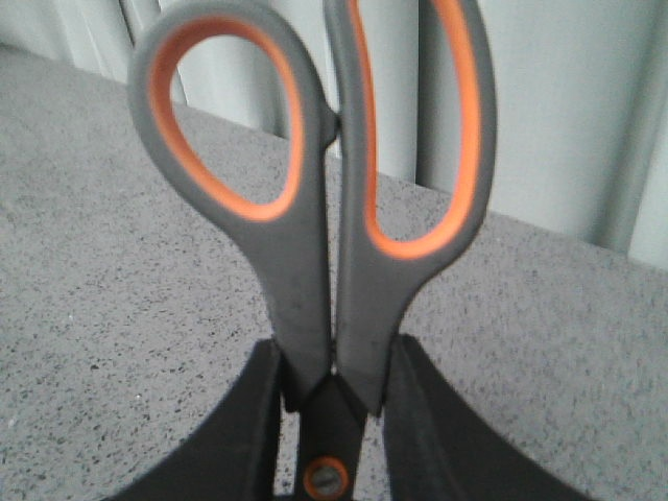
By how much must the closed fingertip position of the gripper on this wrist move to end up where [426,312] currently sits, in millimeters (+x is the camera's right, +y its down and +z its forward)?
(51, 11, 184)

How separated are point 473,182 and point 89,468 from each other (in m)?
0.23

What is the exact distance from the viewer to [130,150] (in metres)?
0.47

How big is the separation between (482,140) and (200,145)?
407 mm

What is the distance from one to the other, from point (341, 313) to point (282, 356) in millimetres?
15

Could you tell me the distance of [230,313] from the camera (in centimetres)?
30.8

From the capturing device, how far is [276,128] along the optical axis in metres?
0.50

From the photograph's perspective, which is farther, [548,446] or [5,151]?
[5,151]

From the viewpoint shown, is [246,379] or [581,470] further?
[581,470]

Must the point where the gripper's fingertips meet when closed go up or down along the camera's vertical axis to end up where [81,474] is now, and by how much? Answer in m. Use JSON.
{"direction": "down", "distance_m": 0.075}

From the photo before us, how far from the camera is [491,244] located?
34.6cm

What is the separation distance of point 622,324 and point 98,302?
0.31m

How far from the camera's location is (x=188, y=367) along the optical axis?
27.8 centimetres

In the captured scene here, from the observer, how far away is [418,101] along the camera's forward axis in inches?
15.47

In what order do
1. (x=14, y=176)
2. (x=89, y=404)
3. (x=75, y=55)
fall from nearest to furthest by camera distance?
(x=89, y=404)
(x=14, y=176)
(x=75, y=55)

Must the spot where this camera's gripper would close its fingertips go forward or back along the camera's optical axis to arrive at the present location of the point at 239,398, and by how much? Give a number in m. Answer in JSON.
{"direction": "back", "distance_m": 0.030}

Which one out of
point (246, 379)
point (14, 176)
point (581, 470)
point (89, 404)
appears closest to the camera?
point (246, 379)

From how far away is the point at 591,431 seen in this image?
239 mm

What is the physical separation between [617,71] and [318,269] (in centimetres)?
26.9

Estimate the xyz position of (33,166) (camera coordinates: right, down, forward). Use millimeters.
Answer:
(-269, -65, 456)

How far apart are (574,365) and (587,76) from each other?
6.41 inches

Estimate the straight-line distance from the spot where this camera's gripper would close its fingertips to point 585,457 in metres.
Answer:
0.17

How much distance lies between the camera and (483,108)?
0.10 metres

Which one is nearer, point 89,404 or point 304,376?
point 304,376

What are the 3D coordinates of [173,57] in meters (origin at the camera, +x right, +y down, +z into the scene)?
(-0.030, -0.033, 0.094)

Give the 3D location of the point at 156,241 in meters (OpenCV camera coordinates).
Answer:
(-0.130, 0.001, 0.366)

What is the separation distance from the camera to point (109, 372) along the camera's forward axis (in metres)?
0.28
